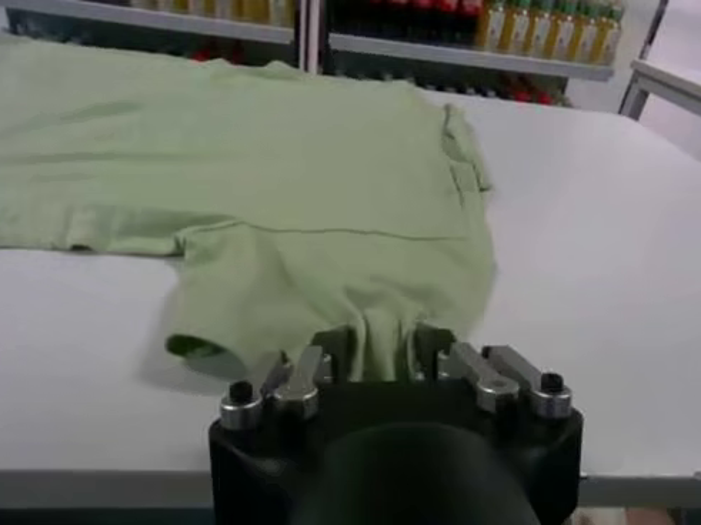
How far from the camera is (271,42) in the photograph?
4.603ft

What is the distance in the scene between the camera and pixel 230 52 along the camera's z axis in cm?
138.2

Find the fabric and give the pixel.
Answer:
[223, 159]

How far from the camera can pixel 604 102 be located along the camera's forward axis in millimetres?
1487

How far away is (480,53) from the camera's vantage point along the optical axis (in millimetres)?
1309

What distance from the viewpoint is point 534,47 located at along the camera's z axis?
1.336 meters
